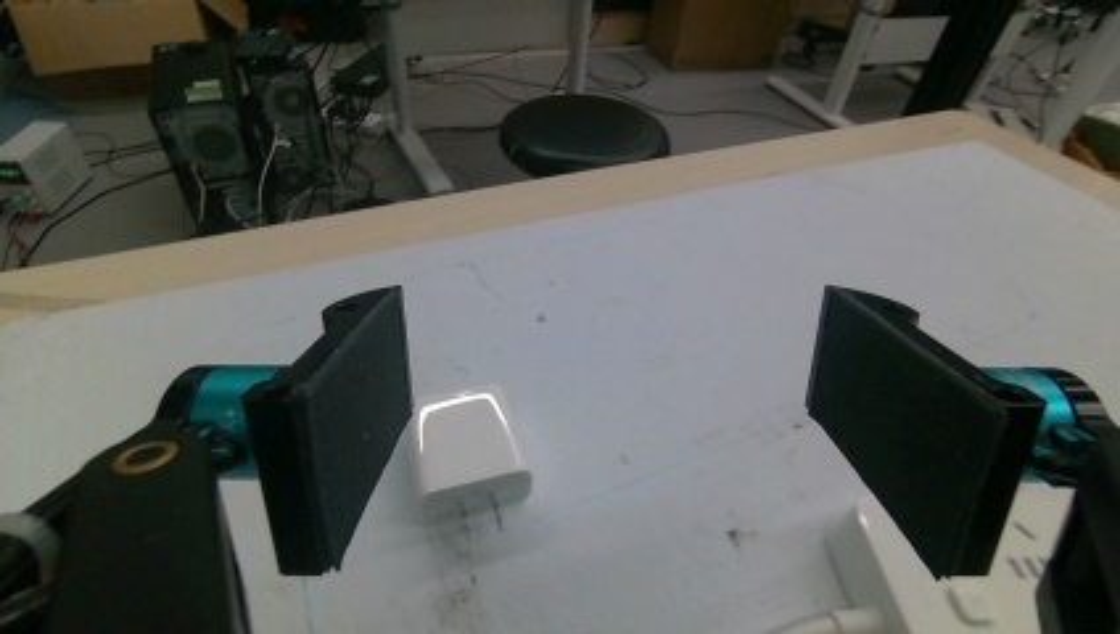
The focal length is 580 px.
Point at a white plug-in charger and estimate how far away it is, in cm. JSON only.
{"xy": [471, 476], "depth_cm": 23.2}
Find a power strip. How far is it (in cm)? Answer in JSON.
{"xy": [962, 603], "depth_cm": 20.2}
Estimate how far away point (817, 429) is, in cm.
29.1
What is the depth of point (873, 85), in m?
2.41
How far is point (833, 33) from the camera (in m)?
2.69
